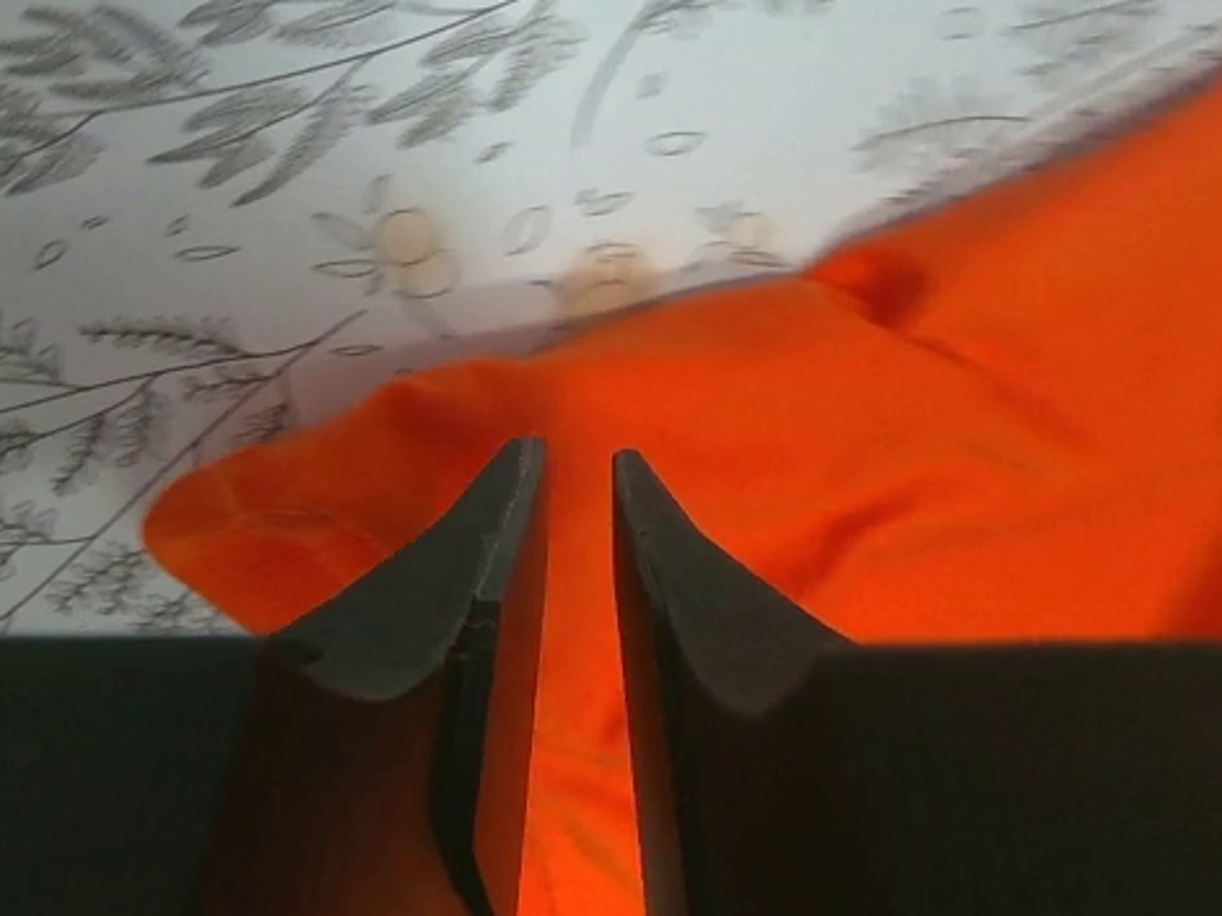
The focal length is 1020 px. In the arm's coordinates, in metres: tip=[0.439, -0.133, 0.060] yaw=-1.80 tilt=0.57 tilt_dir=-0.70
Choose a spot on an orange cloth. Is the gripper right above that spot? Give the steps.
Orange cloth: at (1111, 398)
Spot straight below the gripper: (522, 380)
Offset right in the image ≈ 0.129 m
Offset up in the image ≈ -0.019 m
Image right, in the arm's axes = (cos(yaw), sin(yaw)) = (cos(-1.80), sin(-1.80)) = (-0.227, -0.974)
Image up, in the arm's axes = (-sin(yaw), cos(yaw)) = (0.974, -0.227)
Move = offset right · image right + offset up · image up = 0.129 · (-0.227, -0.974) + (-0.019) · (0.974, -0.227) = (-0.048, -0.121) m
New position = tip + move = (0.439, -0.133) + (-0.048, -0.121) = (0.391, -0.254) m
Length of the move = √((-0.048)² + (-0.121)²) = 0.130 m
Lined up (within 0.02 m)? 0.130 ≥ 0.02, so no
